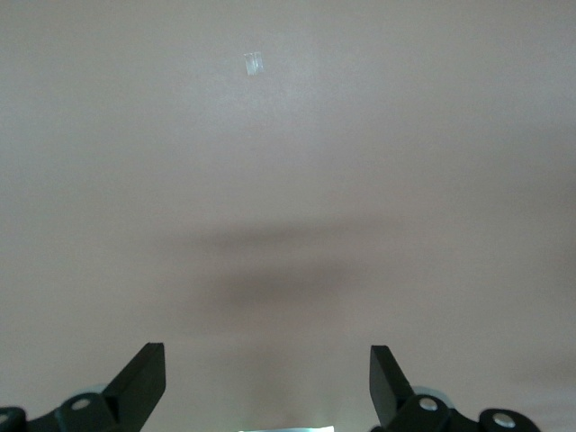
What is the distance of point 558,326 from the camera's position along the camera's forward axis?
632mm

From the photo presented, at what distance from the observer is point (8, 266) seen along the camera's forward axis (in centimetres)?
57.3

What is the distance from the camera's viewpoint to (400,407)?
4.38 inches

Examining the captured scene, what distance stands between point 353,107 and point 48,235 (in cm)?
52.9

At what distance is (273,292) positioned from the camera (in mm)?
598

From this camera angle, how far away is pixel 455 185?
56.5 cm

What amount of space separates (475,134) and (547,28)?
177mm

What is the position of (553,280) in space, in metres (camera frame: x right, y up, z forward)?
(0.463, -0.107, 0.610)

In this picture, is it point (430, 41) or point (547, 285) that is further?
point (547, 285)

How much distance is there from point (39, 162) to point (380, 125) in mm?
532

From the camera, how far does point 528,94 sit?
0.535 meters

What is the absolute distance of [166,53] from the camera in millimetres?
506

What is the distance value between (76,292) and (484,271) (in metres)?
0.700

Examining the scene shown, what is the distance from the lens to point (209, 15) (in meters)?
0.496

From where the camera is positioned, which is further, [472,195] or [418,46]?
[472,195]

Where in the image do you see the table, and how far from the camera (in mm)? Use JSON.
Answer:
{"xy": [267, 369], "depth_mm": 633}

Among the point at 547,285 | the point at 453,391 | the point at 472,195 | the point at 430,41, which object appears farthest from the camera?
the point at 453,391

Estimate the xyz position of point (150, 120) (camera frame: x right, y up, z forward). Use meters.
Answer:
(-0.213, 0.151, 0.527)
